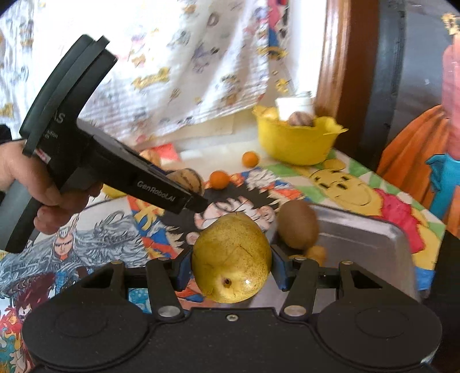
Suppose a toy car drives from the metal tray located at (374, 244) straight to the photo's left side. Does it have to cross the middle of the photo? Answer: yes
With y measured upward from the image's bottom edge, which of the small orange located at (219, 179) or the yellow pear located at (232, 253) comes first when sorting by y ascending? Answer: the yellow pear
